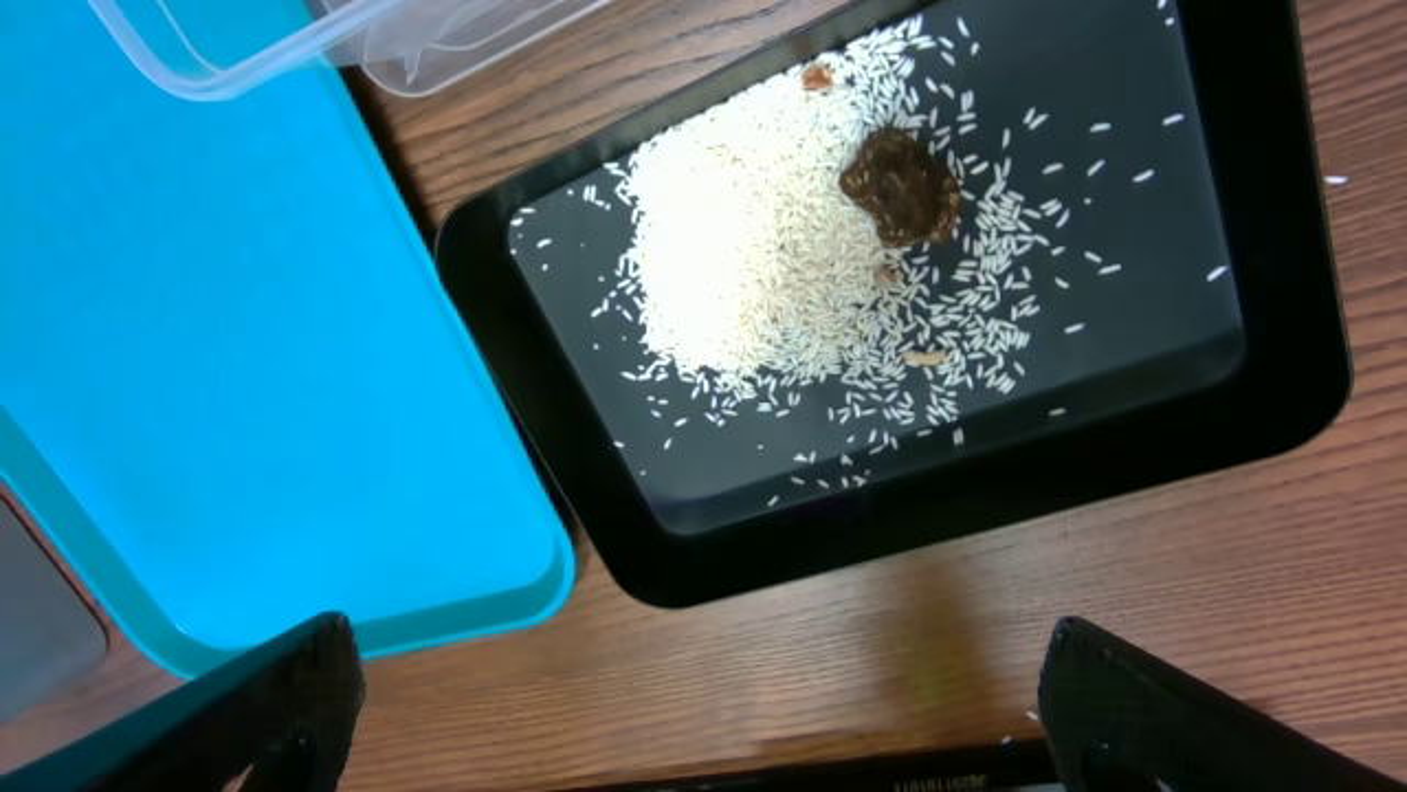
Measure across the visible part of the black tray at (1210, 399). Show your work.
Actual size ≈ 28.5 cm
Opposite edges: (495, 375), (1315, 166)
Size in pixels = sqrt((1315 - 495)^2 + (375 - 166)^2) = 846 px
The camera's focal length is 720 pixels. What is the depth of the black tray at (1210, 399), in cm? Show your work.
Distance = focal length * actual size / size in pixels = 720 * 28.5 / 846 = 24.3 cm
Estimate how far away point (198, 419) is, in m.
0.361
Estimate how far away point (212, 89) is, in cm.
18.1
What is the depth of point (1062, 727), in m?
0.090
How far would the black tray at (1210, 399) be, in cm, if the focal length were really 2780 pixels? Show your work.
Distance = focal length * actual size / size in pixels = 2780 * 28.5 / 846 = 93.7 cm
